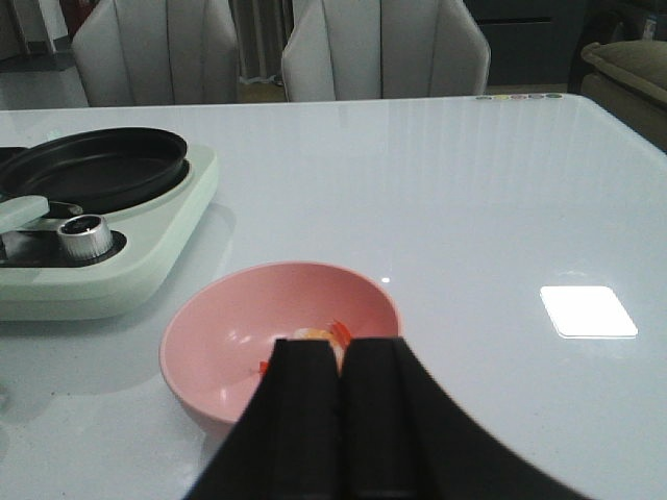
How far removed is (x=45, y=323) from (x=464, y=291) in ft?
1.07

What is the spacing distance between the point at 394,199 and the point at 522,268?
16.8 cm

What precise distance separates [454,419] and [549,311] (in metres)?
0.34

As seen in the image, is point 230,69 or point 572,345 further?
point 230,69

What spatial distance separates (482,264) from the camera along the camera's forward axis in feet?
1.45

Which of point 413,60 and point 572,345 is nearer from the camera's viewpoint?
point 572,345

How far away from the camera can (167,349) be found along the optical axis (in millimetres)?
280

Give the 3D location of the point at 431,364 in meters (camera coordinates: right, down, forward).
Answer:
(0.067, 0.084, 0.342)

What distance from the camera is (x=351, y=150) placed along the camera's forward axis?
688 mm

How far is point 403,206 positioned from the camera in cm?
54.0

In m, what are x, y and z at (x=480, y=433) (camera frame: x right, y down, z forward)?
(0.023, 0.029, 0.077)

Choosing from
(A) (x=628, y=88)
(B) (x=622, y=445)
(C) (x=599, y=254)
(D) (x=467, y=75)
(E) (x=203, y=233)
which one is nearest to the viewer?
(B) (x=622, y=445)

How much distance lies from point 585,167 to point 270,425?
0.61 meters

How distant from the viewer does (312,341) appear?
0.355 feet

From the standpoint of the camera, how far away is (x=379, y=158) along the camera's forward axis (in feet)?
2.16

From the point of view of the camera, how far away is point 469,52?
1164 mm

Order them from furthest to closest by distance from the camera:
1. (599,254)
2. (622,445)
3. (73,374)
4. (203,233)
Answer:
(203,233)
(599,254)
(73,374)
(622,445)

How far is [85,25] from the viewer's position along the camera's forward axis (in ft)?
4.80

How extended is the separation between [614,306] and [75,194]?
1.500 ft

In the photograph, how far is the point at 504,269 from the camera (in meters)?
0.43

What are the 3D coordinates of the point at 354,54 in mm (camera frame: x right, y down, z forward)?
(59, -449, 1263)

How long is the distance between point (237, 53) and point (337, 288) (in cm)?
123.9

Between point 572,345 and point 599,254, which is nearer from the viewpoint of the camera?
point 572,345
